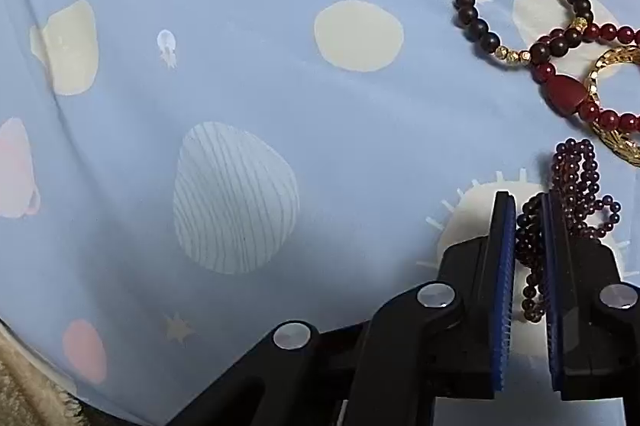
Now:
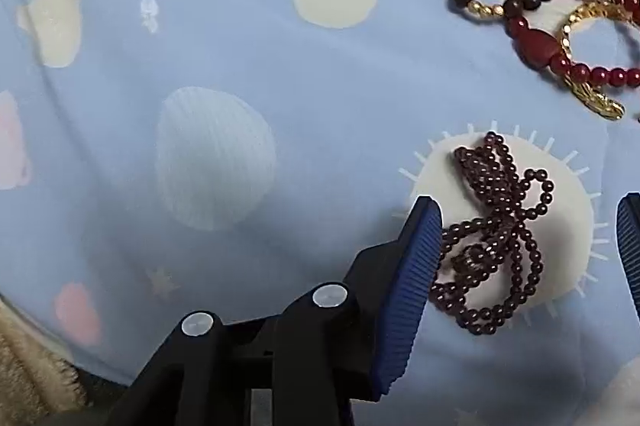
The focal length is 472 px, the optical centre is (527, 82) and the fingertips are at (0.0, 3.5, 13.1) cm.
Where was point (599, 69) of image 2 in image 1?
[627, 115]
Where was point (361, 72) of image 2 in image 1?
[386, 118]
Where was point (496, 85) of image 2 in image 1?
[522, 133]
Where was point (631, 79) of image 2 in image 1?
out of view
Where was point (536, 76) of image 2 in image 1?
[564, 123]
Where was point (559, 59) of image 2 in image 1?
[587, 106]
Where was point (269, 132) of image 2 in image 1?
[292, 175]
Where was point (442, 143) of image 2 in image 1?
[471, 192]
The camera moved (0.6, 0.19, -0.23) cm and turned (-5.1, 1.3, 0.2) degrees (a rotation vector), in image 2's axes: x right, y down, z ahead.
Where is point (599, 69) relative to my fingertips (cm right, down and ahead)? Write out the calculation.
Match in image 1: (627, 115)
Lens distortion: small
With the camera's turn undone = (627, 115) rotated by (5.1, -1.3, -0.2) degrees = (616, 73)
Shift in x = 616 - 599 = 17 px
Pixels from centre = 616 - 527 = 89 px
Depth = (focal length · move right - pixels from centre · move ahead) / shift = (472 · 0.6 - 89 · (-0.23)) / 17 = (283.2 - (-20.47)) / 17 = 303.67 / 17 = 17.9 cm
Right of the camera = (x - centre x) · depth / focal length = (599 - 527) · 17.9 / 472 = 2.7 cm
Down from the camera = (y - centre y) · depth / focal length = (69 - 82) · 17.9 / 472 = -0.5 cm
Offset = (right, down, depth) - fingertips = (2.7, -0.5, 17.9) - (0.0, 3.5, 13.1) = (2.7, -4.0, 4.8) cm
Between the fingers? no
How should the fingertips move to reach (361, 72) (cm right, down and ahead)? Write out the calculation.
Match in image 1: (386, 118)
Lens distortion: too large to triangulate
Depth ≈ 15.3 cm
Right of the camera ≈ -5.6 cm
Down from the camera ≈ -0.3 cm
Offset = (right, down, depth) - fingertips = (-5.6, -0.3, 15.3) - (0.0, 3.5, 13.1) = (-5.6, -3.8, 2.2) cm
Between the fingers? no
